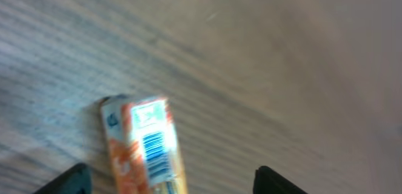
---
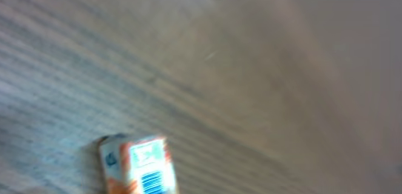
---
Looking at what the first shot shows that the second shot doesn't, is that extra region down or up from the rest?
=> Down
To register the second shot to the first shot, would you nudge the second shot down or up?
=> Up
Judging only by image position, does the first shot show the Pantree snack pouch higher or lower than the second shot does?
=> Higher
